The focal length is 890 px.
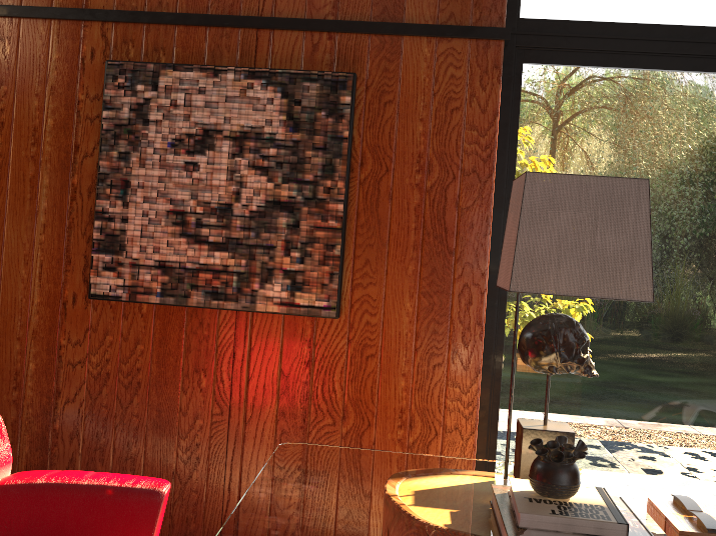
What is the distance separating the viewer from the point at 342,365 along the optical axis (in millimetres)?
3184

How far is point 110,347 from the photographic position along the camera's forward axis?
324 cm

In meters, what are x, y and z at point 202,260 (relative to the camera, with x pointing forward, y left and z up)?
(3.14, 0.55, 0.03)

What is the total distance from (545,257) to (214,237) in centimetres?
147

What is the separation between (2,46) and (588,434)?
2571mm

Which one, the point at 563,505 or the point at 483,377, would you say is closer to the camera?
the point at 563,505

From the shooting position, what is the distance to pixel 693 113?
3167mm

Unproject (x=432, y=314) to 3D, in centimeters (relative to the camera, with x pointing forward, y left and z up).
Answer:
(316, -26, -16)

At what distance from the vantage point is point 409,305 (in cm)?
316

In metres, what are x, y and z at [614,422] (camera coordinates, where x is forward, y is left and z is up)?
(3.21, -0.91, -0.55)

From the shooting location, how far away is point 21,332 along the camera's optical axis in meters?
3.26

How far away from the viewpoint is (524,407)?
3.23 m

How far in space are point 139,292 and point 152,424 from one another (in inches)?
19.2

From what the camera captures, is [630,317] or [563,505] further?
[630,317]

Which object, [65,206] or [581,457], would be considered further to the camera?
[65,206]

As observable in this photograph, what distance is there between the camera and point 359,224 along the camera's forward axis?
3170 millimetres

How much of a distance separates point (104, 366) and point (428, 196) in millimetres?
1331

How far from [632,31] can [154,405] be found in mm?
2177

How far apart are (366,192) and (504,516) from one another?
1636mm

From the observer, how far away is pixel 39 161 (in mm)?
3242

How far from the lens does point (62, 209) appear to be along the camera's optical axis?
3.24 meters
